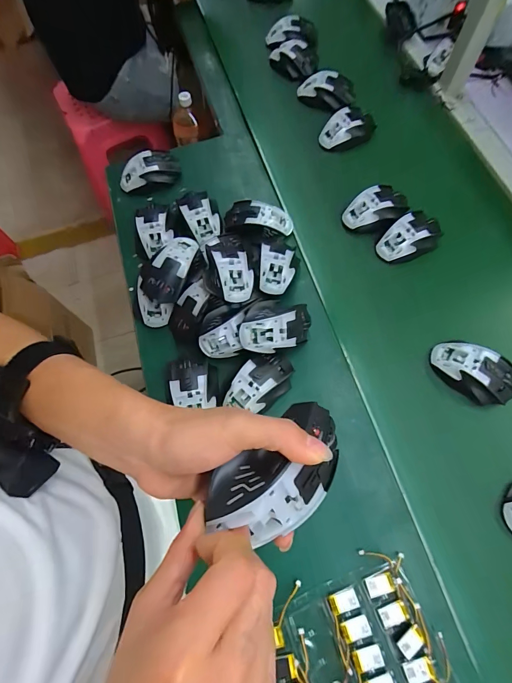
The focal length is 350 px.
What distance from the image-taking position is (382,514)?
451 mm

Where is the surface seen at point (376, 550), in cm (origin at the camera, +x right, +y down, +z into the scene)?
(14.9, 25.9, 43.8)

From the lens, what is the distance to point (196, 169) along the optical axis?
703 millimetres

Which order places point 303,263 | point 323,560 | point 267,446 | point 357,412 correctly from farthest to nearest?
point 303,263
point 357,412
point 323,560
point 267,446

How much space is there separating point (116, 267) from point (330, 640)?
1.442 metres

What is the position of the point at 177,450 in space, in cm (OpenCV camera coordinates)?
(-4.7, 6.6, 21.4)

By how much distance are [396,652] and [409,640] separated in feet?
0.066

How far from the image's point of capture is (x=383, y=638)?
404 mm

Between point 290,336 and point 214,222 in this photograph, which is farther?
point 214,222

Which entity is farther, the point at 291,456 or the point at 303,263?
the point at 303,263

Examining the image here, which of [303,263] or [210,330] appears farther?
[303,263]

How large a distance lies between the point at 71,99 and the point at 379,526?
1645 mm

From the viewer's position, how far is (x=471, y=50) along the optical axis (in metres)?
0.679

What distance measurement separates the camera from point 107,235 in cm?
163.3

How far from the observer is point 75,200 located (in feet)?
5.300

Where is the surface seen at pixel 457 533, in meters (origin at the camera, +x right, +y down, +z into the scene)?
(0.389, 0.369, 0.682)

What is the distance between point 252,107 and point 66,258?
3.687 ft

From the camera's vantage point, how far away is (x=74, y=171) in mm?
1539

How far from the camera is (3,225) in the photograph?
184.6 cm

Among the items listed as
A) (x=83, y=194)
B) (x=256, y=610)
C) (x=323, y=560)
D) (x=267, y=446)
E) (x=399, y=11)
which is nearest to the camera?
(x=256, y=610)

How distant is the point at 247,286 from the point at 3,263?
0.930m

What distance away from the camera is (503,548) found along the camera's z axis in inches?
25.46

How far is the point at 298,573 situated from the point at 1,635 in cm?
33.8
